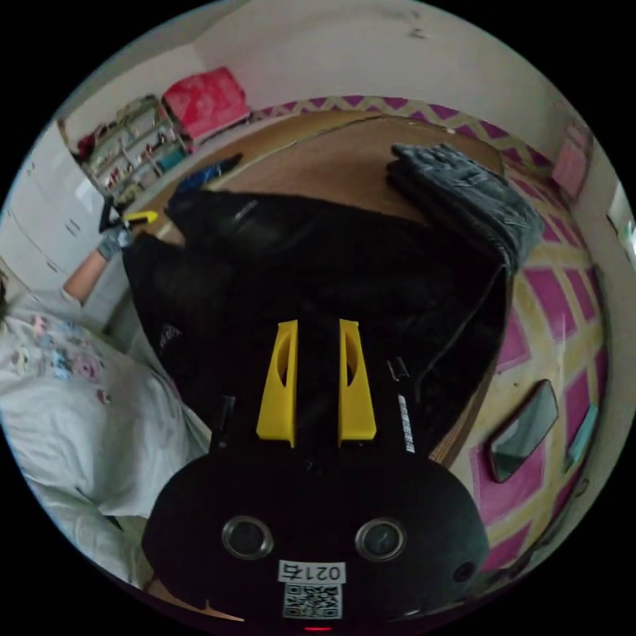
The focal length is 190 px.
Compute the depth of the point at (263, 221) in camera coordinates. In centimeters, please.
51.3 centimeters
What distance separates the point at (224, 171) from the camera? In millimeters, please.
815 millimeters
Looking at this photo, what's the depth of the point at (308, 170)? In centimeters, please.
66.0 centimeters
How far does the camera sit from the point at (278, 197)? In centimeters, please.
56.3 centimeters
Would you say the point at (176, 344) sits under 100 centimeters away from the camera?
yes
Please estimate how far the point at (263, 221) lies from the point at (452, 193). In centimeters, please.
54.4 centimeters
